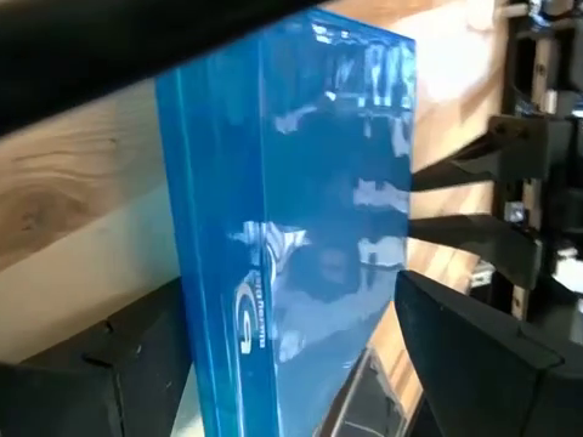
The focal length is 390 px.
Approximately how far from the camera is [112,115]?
7.3cm

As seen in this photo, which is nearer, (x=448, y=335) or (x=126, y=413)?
(x=126, y=413)

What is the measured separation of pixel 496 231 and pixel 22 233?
0.243 meters

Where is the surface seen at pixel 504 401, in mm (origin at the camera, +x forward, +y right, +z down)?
(67, 35, 30)

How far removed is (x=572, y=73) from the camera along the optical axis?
8.21 inches

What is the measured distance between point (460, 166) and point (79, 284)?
0.707ft

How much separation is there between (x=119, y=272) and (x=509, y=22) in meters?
0.423

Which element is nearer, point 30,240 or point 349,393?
point 30,240

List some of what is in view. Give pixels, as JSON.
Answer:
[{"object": "case", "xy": [293, 231]}]

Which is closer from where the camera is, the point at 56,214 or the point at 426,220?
the point at 56,214

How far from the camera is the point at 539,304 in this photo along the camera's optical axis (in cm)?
25.0

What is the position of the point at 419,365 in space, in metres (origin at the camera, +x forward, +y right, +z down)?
(0.094, 0.030, 0.035)

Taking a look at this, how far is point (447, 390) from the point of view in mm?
83

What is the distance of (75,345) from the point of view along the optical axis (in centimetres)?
6.3

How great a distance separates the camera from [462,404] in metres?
0.079

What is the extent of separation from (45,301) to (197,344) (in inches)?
1.42

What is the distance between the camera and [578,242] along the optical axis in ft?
0.762

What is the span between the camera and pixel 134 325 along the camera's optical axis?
70 millimetres
